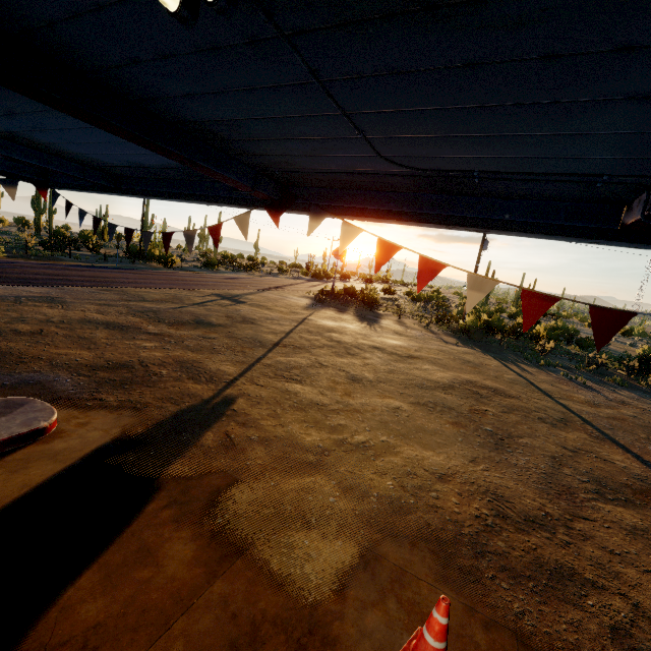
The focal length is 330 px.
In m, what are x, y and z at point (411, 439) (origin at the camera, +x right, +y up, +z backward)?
(1.92, -2.56, -7.29)

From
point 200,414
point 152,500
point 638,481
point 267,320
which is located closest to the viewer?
point 152,500

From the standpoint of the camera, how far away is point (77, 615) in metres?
2.89

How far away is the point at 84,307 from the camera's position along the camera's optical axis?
12.0m

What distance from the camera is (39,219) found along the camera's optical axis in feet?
125

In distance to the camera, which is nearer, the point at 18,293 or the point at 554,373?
the point at 18,293

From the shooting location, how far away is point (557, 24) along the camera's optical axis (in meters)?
1.10

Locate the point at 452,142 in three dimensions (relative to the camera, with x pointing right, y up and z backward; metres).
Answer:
(0.82, 1.19, -2.11)

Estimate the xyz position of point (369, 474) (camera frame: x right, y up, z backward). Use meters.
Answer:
(0.78, -2.63, -5.73)

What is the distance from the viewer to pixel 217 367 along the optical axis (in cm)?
927

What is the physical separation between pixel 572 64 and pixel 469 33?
1.43 ft

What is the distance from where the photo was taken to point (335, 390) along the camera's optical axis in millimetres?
9336

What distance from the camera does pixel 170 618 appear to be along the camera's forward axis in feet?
10.0

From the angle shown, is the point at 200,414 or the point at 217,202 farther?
the point at 200,414

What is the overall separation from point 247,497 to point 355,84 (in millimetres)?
4959

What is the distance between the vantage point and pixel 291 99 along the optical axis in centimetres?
193

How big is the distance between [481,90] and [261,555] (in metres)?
4.77

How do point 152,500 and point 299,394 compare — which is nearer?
point 152,500

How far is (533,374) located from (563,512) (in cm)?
1171

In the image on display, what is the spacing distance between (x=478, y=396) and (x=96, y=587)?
35.4 feet

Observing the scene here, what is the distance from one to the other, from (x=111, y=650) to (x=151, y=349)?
26.3ft

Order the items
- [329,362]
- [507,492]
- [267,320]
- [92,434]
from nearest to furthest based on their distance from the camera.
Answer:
[92,434] < [507,492] < [329,362] < [267,320]

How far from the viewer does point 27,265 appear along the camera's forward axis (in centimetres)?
1812
